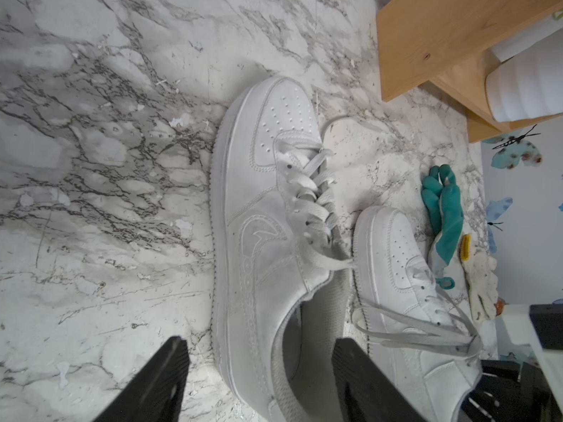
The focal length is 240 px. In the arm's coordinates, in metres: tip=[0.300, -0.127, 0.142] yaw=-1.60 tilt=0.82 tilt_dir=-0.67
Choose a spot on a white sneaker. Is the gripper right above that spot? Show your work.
White sneaker: at (423, 354)
Where the gripper would land: (177, 297)
Error right in the picture: about 0.244 m
Error up in the picture: about -0.067 m
Picture right, in the arm's axes = (cos(yaw), sin(yaw)) = (cos(-1.60), sin(-1.60)) = (-0.029, -1.000)
Picture up, in the arm's axes = (-sin(yaw), cos(yaw)) = (1.000, -0.029)
Move = error right * picture right + error up * picture up = 0.244 * (-0.029, -1.000) + (-0.067) * (1.000, -0.029) = (-0.074, -0.242) m
Goal = tip + move = (0.300, -0.127) + (-0.074, -0.242) = (0.226, -0.369) m
Distance to move = sqrt((-0.074)^2 + (-0.242)^2) = 0.253 m
Lined up (within 0.02 m)? 0.253 >= 0.02, so no
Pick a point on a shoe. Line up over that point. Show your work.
Shoe: at (281, 255)
Where the gripper would land: (177, 297)
Error right in the picture: about 0.048 m
Error up in the picture: about 0.033 m
Picture right, in the arm's axes = (cos(yaw), sin(yaw)) = (cos(-1.60), sin(-1.60)) = (-0.029, -1.000)
Picture up, in the arm's axes = (-sin(yaw), cos(yaw)) = (1.000, -0.029)
Move = error right * picture right + error up * picture up = 0.048 * (-0.029, -1.000) + 0.033 * (1.000, -0.029) = (0.032, -0.049) m
Goal = tip + move = (0.300, -0.127) + (0.032, -0.049) = (0.332, -0.176) m
Distance to move = sqrt(0.032^2 + (-0.049)^2) = 0.059 m
Lined up before moving (within 0.02 m)? 0.059 >= 0.02, so no
